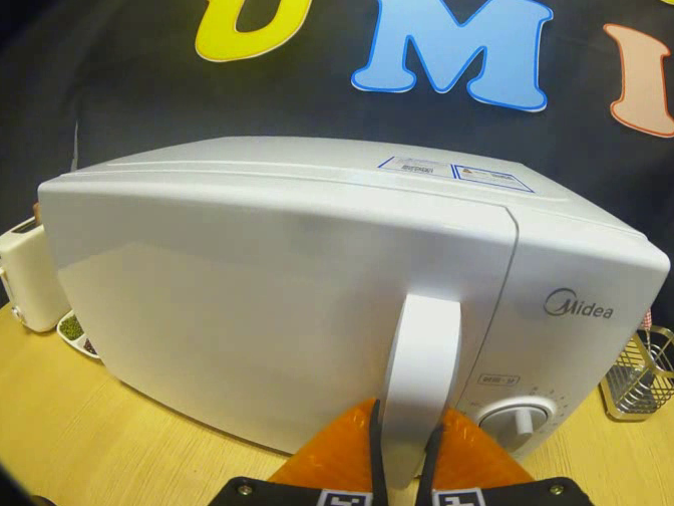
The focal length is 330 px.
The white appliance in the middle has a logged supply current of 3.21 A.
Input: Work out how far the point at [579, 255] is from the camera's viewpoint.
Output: 82 mm, roughly.
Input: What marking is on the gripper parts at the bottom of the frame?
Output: They have black and white square marker tags on them.
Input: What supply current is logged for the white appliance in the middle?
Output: Its logged supply current is 3.21 A.
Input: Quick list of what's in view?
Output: Microwave, toaster, divided dish, wire basket, wall letters, gripper, tabletop
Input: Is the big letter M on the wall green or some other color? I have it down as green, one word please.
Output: Blue
